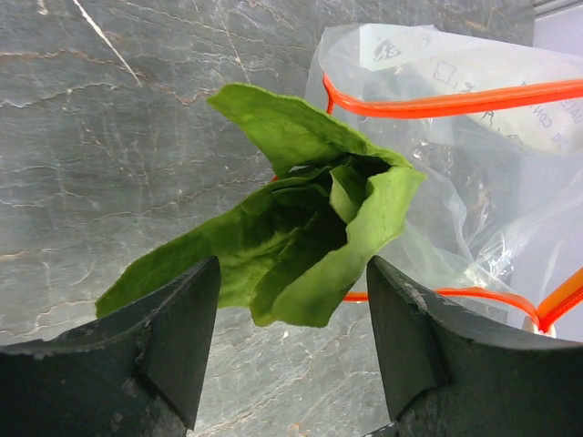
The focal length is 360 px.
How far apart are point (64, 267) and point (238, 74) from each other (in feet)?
0.559

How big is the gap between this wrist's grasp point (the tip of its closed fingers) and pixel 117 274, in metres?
0.123

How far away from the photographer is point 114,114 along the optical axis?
0.206 m

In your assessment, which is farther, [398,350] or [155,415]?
[398,350]

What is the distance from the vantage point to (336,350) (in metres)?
0.347

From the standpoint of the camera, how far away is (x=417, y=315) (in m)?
0.086

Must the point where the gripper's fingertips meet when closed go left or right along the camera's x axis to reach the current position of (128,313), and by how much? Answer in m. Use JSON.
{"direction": "left", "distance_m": 0.040}

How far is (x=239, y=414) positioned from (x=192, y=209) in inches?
6.47

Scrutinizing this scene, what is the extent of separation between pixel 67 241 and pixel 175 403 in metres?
0.143

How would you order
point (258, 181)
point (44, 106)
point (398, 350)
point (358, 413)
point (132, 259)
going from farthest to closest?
point (358, 413) → point (258, 181) → point (132, 259) → point (44, 106) → point (398, 350)

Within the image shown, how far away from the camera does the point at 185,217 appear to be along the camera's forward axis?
238mm

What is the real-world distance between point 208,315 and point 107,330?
5.1 centimetres

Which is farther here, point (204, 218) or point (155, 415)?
point (204, 218)

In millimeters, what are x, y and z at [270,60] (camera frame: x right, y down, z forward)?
(-21, -123, 278)

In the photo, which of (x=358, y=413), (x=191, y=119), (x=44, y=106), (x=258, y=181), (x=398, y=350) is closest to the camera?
(x=398, y=350)

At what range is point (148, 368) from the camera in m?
0.076

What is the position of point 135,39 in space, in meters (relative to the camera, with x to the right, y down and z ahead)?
(-0.097, -0.107, 0.212)

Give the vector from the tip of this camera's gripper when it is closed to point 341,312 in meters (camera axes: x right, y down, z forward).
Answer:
(0.046, 0.074, 0.200)

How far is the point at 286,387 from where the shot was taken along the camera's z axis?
0.306m

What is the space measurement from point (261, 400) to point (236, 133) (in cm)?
21.3

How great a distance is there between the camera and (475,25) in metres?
0.517

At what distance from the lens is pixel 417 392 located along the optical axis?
0.281ft

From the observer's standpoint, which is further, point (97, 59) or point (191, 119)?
point (191, 119)

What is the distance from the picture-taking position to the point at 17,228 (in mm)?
179

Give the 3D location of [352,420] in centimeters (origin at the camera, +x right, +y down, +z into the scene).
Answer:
(5.7, 21.2, 36.9)

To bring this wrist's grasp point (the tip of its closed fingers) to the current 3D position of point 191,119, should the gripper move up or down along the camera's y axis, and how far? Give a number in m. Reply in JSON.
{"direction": "up", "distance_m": 0.085}

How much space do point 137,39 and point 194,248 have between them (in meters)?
0.144
